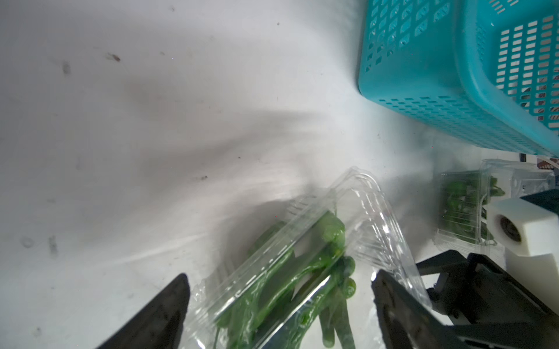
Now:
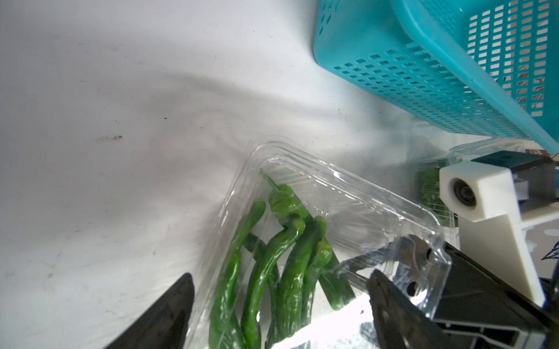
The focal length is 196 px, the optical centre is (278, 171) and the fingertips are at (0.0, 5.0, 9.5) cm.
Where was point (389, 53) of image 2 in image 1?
[441, 97]
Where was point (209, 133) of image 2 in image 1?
[273, 167]
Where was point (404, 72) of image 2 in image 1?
[449, 109]
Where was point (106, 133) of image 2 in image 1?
[195, 175]
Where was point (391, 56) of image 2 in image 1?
[441, 99]
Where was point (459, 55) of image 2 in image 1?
[512, 110]
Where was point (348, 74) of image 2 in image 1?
[390, 104]
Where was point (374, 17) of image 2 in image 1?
[432, 73]
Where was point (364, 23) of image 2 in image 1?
[420, 75]
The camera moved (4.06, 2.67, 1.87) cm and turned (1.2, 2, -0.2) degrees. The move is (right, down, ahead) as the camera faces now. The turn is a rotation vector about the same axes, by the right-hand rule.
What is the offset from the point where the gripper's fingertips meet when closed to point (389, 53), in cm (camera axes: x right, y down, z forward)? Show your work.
Match in image 1: (441, 97)
Lens distortion: small
Without the rotation = (441, 97) rotated by (-1.2, -2, 0.2) degrees = (429, 104)
Disparity in y = 104 - 53 = 51 px
Pixels from centre = 104 - 171 = -67 px
Depth = (focal length · move down - pixels from centre · move ahead) / disparity = (196 · 2.67 - (-67) · 1.87) / 51 = (523.32 - (-125.29)) / 51 = 648.61 / 51 = 12.7 cm
Right of the camera ≈ 7.3 cm
Down from the camera ≈ -7.2 cm
Offset = (right, down, depth) - fingertips = (7.3, -7.2, 12.7) - (0.0, 5.0, 9.5) = (7.3, -12.2, 3.2) cm
Would the fingertips close on that exact spot? no
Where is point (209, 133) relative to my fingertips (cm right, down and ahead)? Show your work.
Match in image 1: (273, 167)
Lens distortion: small
Without the rotation = (273, 167) rotated by (-1.2, -2, 0.2) degrees = (266, 171)
Disparity in x = 266 - 209 = 57 px
Pixels from centre = 266 - 278 = -12 px
Depth = (focal length · move right - pixels from centre · move ahead) / disparity = (196 · 4.06 - (-12) · 1.87) / 57 = (795.76 - (-22.44)) / 57 = 818.2 / 57 = 14.4 cm
Right of the camera ≈ -5.1 cm
Down from the camera ≈ -2.6 cm
Offset = (right, down, depth) - fingertips = (-5.1, -2.6, 14.4) - (0.0, 5.0, 9.5) = (-5.1, -7.6, 4.9) cm
Would the fingertips close on that exact spot? no
